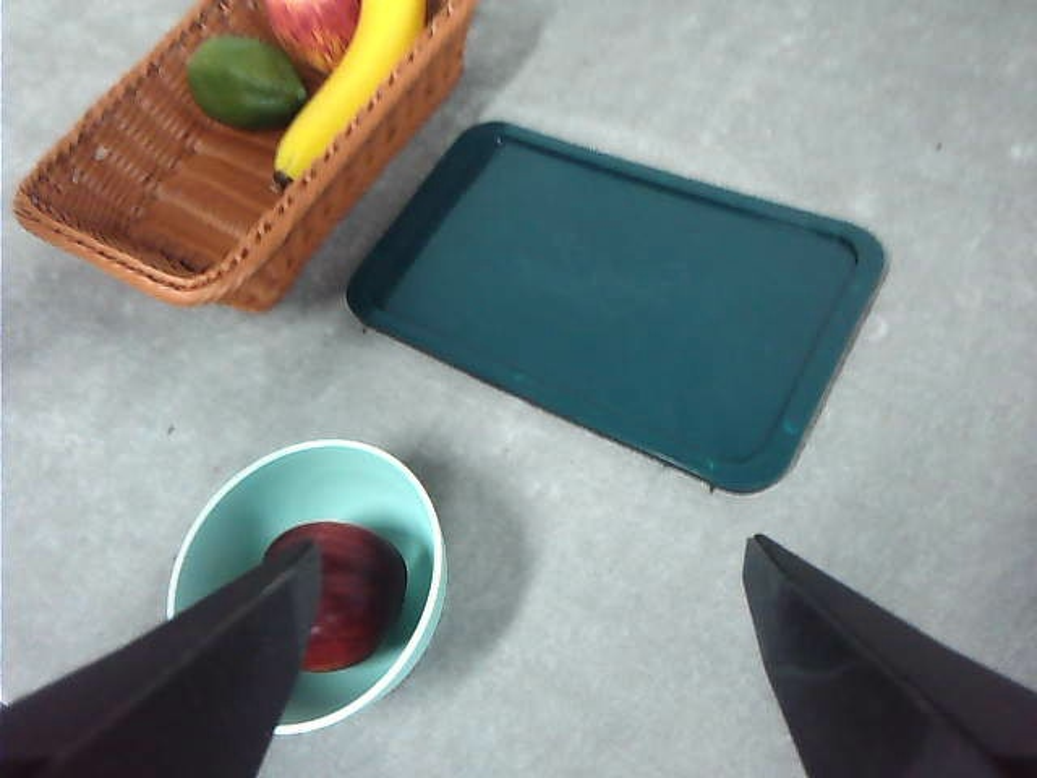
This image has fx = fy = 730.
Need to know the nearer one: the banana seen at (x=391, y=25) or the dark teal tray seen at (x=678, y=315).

the dark teal tray

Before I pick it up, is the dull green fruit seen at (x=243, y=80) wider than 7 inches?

No

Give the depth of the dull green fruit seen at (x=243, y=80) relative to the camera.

It's about 18.2 inches away.

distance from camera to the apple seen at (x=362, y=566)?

Maybe 12.2 inches.

